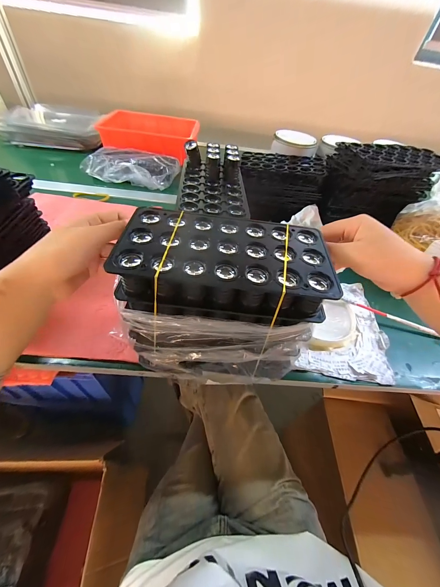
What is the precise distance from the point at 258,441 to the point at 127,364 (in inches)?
12.76

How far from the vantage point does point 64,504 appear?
756 mm

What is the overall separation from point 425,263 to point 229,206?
0.753ft

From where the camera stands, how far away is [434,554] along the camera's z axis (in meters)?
0.539

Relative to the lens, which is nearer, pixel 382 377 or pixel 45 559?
pixel 382 377

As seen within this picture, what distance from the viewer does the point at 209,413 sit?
54.1 centimetres

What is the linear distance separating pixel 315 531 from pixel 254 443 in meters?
0.154

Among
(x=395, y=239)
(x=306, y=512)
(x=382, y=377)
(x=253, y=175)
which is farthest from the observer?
(x=253, y=175)

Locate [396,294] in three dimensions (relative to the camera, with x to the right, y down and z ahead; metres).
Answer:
(0.191, 0.001, 0.253)

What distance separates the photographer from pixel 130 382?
92.5 cm

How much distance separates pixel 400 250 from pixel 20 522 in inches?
42.79

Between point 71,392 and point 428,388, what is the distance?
2.676 ft

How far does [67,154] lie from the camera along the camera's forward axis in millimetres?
804

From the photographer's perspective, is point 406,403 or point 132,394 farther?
point 132,394

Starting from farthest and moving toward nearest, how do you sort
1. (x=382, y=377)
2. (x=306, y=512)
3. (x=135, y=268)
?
(x=306, y=512) → (x=382, y=377) → (x=135, y=268)

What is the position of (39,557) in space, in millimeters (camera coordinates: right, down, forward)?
(-509, 742, 662)

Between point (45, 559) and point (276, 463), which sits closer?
point (276, 463)

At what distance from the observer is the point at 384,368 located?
0.349m

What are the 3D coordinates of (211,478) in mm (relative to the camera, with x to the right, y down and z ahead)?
(-17, 384, 489)

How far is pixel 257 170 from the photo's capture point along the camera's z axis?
0.518 meters

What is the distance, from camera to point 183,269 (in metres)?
0.198

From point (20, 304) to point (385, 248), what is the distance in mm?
356

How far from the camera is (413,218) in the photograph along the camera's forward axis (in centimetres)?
45.9
